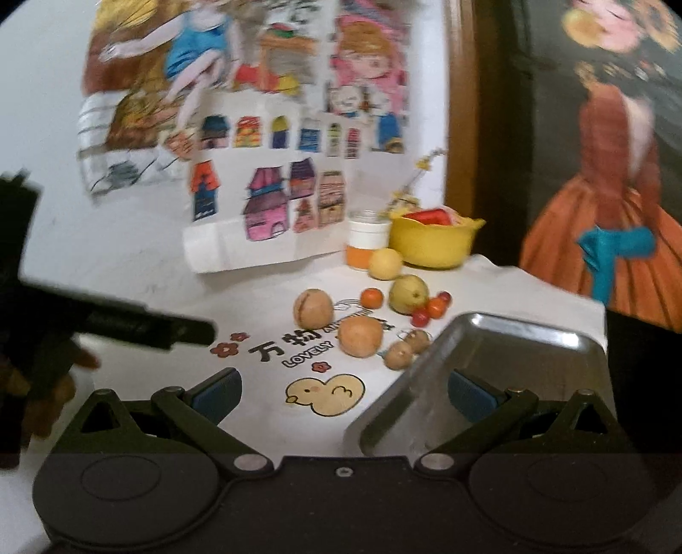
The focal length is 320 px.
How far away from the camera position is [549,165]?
70.1 cm

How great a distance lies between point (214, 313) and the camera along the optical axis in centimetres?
40.0

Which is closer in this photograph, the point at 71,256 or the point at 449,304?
the point at 71,256

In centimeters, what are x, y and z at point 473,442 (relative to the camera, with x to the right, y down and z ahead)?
(2.9, 3.3, 6.2)

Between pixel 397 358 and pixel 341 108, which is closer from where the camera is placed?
pixel 397 358

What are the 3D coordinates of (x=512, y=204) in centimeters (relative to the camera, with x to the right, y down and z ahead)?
(49.0, -26.1, 81.1)

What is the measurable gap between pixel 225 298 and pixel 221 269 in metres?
0.047

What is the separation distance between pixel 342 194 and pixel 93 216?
0.427m

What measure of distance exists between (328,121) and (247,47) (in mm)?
201

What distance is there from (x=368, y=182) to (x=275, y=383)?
47.7cm

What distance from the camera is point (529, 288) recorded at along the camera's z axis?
0.546 meters

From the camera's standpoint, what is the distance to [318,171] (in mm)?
512

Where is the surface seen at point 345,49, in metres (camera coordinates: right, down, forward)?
(0.002, -0.462, 0.472)

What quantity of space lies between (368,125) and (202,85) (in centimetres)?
35.0

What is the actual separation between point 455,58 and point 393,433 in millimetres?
806

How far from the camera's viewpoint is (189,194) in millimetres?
376

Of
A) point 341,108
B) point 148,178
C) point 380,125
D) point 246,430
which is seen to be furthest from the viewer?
point 380,125

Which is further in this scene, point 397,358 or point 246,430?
point 397,358

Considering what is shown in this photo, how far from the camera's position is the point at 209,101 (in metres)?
0.345

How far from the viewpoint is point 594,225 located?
65.9 centimetres

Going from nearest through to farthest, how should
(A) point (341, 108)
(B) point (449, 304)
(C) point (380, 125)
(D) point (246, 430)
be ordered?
(D) point (246, 430)
(B) point (449, 304)
(A) point (341, 108)
(C) point (380, 125)

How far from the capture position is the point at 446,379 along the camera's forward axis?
289 mm

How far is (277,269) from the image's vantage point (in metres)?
0.516
